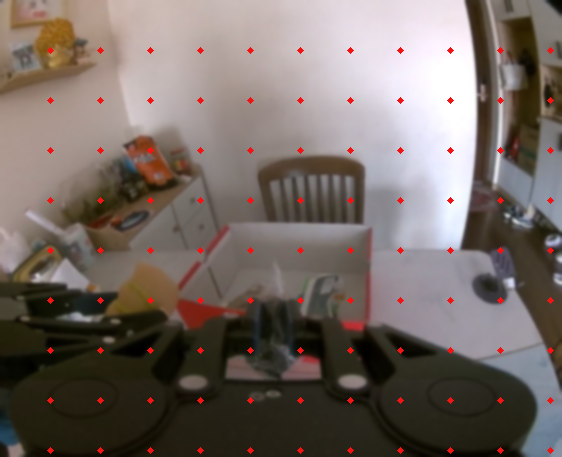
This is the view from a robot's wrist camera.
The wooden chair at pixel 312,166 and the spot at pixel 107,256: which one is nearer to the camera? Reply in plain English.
Comparing the wooden chair at pixel 312,166 and the spot at pixel 107,256, the smaller distance from the camera belongs to the spot at pixel 107,256.

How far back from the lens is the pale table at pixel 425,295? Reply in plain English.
The estimated depth of the pale table at pixel 425,295 from the camera is 38.5 centimeters.

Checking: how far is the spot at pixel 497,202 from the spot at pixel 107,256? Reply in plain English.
Measured in 3D, the distance from the spot at pixel 497,202 to the spot at pixel 107,256 is 277.8 centimeters.

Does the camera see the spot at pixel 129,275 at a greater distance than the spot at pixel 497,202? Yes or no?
No.

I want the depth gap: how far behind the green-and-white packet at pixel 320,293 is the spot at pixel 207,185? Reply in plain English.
Measured from the camera, the spot at pixel 207,185 sits behind the green-and-white packet at pixel 320,293 by 76.0 centimeters.

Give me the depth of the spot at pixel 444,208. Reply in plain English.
In this image, the depth of the spot at pixel 444,208 is roughly 99.3 centimeters.

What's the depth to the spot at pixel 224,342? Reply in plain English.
The z-distance from the camera to the spot at pixel 224,342 is 7.4 centimeters.

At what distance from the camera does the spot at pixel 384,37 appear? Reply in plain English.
The spot at pixel 384,37 appears at a camera distance of 73.3 centimeters.

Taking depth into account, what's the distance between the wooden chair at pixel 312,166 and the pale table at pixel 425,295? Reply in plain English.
Going straight from the wooden chair at pixel 312,166 to the pale table at pixel 425,295 covers 69.8 centimeters.

